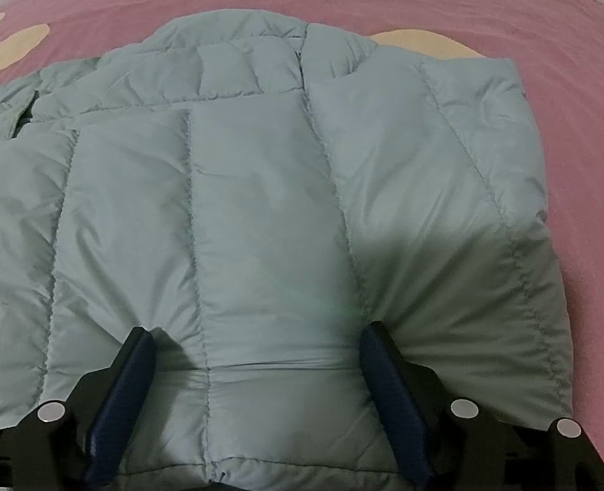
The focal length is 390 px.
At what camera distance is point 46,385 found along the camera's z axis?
85 mm

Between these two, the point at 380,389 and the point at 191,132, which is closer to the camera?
the point at 380,389

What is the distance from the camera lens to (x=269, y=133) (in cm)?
13.4

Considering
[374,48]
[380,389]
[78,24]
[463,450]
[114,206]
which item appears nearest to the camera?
[463,450]

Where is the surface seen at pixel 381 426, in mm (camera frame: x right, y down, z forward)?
(21, 46, 86)

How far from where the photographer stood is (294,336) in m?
0.098

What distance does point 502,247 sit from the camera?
0.107m

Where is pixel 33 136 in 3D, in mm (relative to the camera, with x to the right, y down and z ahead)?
(-125, -50, 135)

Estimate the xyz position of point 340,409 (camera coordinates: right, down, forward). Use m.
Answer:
(0.010, 0.042, 0.088)

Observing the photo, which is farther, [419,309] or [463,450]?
[419,309]

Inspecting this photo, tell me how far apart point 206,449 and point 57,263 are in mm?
79

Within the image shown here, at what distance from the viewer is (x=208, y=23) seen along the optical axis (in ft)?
0.626

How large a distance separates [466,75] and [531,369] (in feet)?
0.408

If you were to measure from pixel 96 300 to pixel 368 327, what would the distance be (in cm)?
8.1

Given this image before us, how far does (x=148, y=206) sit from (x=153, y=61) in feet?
0.355

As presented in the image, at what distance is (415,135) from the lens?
0.431ft

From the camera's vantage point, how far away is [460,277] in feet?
0.344

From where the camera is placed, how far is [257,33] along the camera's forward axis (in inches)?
7.28

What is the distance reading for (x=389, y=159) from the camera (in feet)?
0.416

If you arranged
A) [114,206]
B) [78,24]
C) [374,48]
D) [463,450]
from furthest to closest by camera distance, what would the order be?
[78,24], [374,48], [114,206], [463,450]

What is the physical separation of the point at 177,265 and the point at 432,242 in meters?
0.078

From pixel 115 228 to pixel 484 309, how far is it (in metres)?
0.119

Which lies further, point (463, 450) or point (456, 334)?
point (456, 334)
